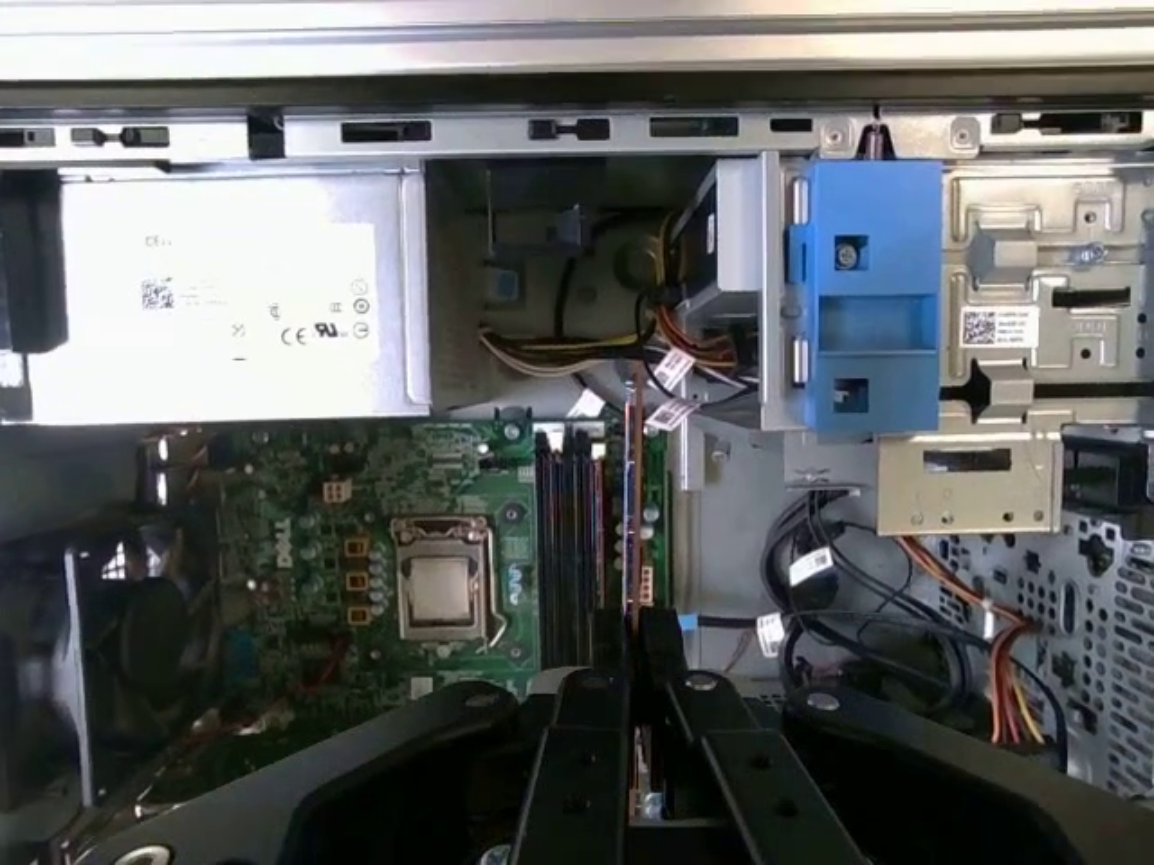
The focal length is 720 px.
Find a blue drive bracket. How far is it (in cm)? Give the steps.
Position in the image: (868, 251)
Endpoints: (865, 161), (865, 433)
Apparent span = 433 − 161 = 272 px
Physical span ≈ 8.2 cm
Depth = focal length × physical span / apparent span = 720 × 8.2 / 272 = 21.7 cm
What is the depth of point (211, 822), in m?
0.079
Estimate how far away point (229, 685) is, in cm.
37.3
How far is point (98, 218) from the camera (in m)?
0.223
